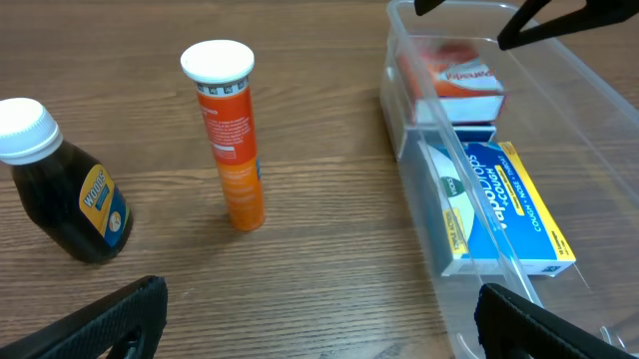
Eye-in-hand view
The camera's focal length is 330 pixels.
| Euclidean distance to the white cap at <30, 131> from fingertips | 16.3 cm |
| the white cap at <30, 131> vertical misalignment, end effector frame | 2.5 cm up |
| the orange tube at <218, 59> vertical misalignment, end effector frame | 5.6 cm up |
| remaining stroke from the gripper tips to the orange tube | 9.4 cm |
